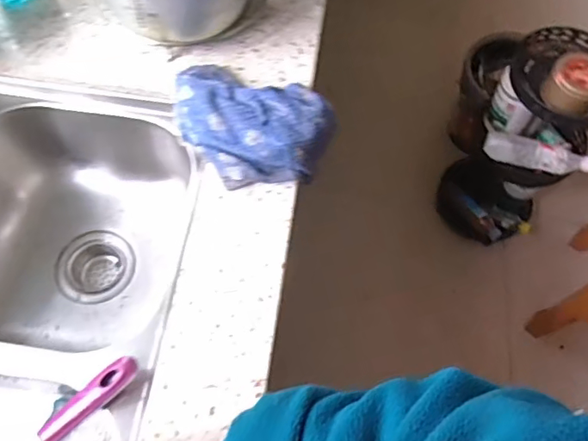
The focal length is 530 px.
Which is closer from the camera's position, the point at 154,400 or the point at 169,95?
the point at 154,400

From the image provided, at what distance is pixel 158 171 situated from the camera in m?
0.78

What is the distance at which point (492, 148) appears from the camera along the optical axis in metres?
1.16

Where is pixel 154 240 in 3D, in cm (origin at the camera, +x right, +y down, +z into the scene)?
(-19.9, 2.9, 75.0)

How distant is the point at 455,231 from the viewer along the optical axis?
60.58 inches

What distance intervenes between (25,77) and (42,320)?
32.3cm

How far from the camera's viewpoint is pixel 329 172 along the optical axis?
1911 millimetres

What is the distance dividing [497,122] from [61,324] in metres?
1.00

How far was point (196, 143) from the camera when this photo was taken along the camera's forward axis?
0.62m

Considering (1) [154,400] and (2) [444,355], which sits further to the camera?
(2) [444,355]

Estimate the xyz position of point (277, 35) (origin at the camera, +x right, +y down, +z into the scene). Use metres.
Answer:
(-0.022, -0.250, 0.713)

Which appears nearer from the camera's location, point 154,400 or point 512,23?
point 154,400

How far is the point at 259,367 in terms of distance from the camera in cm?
51.8

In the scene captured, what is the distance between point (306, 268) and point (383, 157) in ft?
1.62

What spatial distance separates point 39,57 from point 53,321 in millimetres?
352

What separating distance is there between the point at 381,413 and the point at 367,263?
1.48 metres

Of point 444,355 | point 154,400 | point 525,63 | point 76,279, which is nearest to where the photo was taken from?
point 154,400

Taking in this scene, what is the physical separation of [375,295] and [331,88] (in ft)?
2.54

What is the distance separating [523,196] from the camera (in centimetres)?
141.9

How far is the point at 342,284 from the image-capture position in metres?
1.73

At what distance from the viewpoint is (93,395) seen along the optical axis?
50.9 cm

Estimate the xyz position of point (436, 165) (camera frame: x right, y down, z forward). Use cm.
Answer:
(49.4, -19.0, 183.0)

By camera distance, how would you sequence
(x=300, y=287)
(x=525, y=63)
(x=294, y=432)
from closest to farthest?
(x=294, y=432), (x=525, y=63), (x=300, y=287)
